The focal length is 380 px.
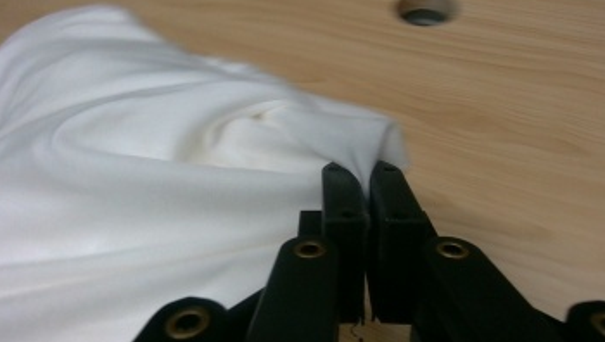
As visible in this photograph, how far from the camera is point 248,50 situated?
287 mm

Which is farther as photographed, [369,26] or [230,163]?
[369,26]

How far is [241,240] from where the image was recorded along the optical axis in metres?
0.158

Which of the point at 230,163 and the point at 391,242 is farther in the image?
the point at 230,163

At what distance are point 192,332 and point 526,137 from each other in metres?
0.217

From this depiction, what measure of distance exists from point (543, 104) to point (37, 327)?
0.289 meters

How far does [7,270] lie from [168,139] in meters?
0.096

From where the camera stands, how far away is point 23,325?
16.7 centimetres

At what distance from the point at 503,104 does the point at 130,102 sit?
0.699 feet

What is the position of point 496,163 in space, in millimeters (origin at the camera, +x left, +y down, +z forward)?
(-108, -4, 203)

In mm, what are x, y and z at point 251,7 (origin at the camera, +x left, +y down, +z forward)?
(43, -139, 322)

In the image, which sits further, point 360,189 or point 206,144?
point 206,144

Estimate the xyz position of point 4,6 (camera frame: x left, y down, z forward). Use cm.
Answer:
(28.7, -15.9, 37.6)

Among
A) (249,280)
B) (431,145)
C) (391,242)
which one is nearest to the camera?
(391,242)

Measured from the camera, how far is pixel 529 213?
18.5 centimetres

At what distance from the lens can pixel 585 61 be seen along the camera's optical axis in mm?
239

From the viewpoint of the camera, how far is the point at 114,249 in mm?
172

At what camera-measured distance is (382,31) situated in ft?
0.923

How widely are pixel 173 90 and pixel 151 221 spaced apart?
0.066 m

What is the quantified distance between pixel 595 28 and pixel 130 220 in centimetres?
32.2

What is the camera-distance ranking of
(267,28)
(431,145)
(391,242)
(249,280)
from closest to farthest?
(391,242) → (249,280) → (431,145) → (267,28)

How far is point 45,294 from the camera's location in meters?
0.171

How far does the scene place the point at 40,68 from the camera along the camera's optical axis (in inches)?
8.91
